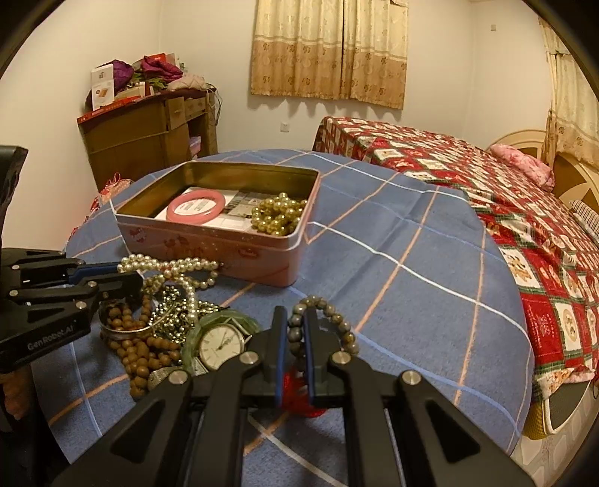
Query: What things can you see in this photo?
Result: I can see black grippers, beaded jewelry, an open box with a pink ring in it, a table with a blue checked cloth, a bed with a red patterned cover, curtains and a brown cabinet.
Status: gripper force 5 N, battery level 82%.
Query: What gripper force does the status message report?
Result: The reported gripper force is 5 N.
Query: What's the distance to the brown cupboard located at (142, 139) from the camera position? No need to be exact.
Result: 89 cm
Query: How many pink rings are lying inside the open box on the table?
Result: There is one pink ring inside the box.
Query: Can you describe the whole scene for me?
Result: A bedroom has a table covered with a blue checked cloth, holding an open box and a pile of beaded jewelry. Black gripper jaws reach in from the near edge, with a string of beads at their tips. Behind the table are a bed with a red patterned cover, patterned curtains and a brown cabinet with things piled on top.
